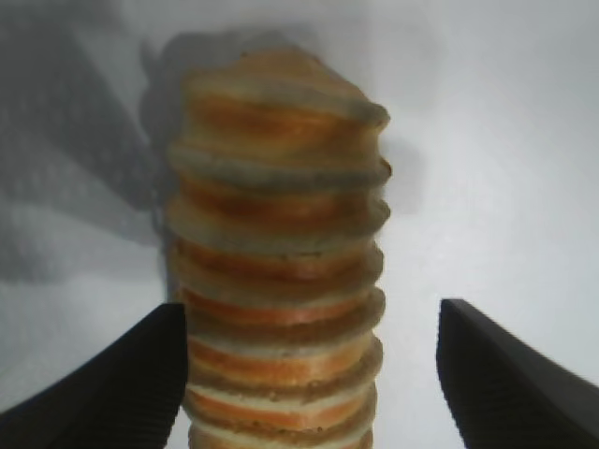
How far into the scene is the spot at 283,243, counting from the camera in mm? Format: JSON
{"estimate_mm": 98}
the depth at the spot at 407,41 in mm? Format: JSON
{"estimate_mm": 125}
Length of the straight line joining the spot at 411,371 and the bread seen at 281,234 in mm? Format: JSON
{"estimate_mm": 101}
Which would the camera see as farther away: the bread seen at 281,234 or the spot at 94,198? Format: JSON
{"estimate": "spot at 94,198"}
